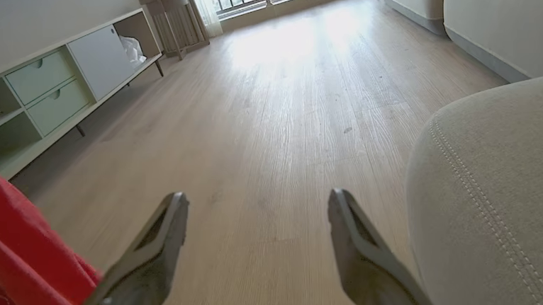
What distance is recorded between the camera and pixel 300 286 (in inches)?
26.85

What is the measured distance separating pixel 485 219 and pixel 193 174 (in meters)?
0.95

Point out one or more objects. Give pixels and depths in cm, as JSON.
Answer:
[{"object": "low TV cabinet", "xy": [42, 96], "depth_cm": 143.6}]

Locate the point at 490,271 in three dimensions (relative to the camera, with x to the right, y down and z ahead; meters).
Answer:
(0.184, 0.100, 0.303)

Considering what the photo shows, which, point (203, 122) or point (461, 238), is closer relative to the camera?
point (461, 238)

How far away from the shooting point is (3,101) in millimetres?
1315

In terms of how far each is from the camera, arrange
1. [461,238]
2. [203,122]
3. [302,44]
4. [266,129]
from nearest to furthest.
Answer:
[461,238]
[266,129]
[203,122]
[302,44]

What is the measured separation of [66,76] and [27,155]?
470mm

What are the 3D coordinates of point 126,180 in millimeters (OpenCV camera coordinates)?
(-534, 102, 1262)

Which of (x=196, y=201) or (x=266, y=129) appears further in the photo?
(x=266, y=129)

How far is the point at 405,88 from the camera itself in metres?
1.27

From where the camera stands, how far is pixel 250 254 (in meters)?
0.78

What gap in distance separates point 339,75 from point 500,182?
1304 mm

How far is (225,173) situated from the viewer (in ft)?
3.66

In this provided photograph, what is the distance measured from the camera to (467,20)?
1.22 meters

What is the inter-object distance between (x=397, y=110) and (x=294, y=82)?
1.972 feet

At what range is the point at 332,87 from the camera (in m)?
1.48

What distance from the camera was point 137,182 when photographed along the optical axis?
123.0 centimetres
